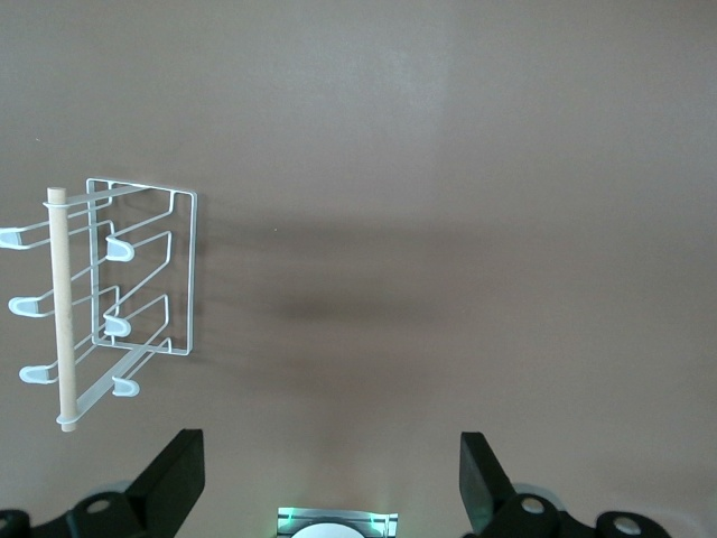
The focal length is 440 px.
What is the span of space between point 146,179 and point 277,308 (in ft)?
0.768

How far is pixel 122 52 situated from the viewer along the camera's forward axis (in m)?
0.502

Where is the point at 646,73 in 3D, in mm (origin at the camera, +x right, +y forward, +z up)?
(340, 514, 239)

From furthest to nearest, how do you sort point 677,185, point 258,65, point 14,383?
point 14,383 > point 677,185 > point 258,65

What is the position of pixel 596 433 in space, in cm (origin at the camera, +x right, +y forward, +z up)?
(36.1, 66.2, -24.5)

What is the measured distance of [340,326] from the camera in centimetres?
60.6

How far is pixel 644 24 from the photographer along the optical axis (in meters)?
0.498

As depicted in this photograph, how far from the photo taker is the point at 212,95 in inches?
20.36

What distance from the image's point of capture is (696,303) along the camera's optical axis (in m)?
0.601

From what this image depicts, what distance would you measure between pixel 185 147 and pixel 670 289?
0.672m

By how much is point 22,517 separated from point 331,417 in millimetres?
574

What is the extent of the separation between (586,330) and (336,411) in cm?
37.9

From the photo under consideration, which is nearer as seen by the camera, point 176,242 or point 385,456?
point 176,242

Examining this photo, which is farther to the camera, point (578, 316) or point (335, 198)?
point (578, 316)

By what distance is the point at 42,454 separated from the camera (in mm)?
664

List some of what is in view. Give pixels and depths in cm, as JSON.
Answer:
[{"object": "rack", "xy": [147, 281], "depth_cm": 58.3}]

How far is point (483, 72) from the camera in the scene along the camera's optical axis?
1.680ft

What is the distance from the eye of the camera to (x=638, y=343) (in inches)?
24.34
